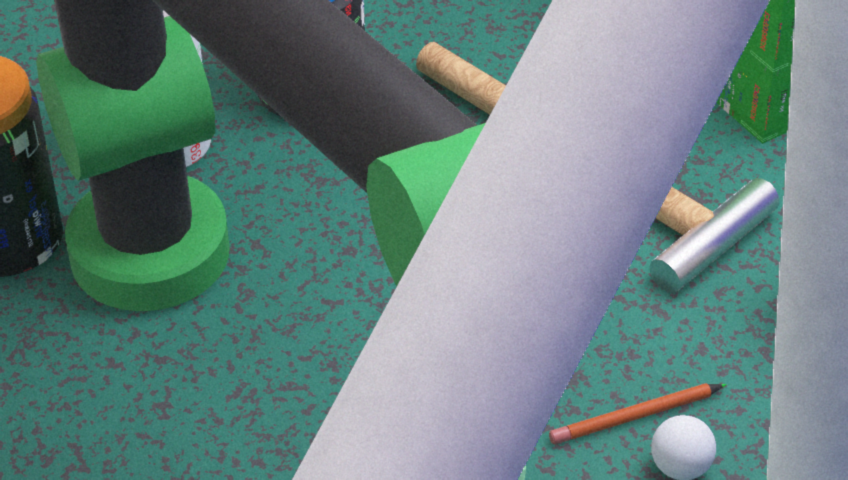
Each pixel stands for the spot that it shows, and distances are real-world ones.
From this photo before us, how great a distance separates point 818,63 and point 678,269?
65.0 cm

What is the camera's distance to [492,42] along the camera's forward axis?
153.8cm

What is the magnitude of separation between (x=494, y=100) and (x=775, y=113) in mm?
204

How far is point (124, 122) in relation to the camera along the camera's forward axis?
4.052 feet

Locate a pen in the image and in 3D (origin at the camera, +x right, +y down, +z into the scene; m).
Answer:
(633,412), at (0.134, 0.110, 1.263)

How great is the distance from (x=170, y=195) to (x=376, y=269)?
0.16 meters

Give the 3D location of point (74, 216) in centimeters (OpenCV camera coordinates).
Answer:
(-23.9, -1.6, 135.7)

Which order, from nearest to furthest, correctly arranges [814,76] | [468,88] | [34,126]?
[814,76]
[34,126]
[468,88]

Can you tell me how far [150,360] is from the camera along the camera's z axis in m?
1.31

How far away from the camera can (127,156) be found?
125.4cm

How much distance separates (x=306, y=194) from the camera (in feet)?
4.66

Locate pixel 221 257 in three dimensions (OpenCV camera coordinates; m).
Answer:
(-0.138, 0.012, 1.353)

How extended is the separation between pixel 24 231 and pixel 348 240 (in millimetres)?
222

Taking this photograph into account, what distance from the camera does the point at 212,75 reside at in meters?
1.51

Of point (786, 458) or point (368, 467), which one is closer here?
point (368, 467)

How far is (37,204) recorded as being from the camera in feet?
4.38

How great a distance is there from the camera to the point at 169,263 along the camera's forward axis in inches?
52.13

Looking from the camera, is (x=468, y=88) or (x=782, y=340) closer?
(x=782, y=340)
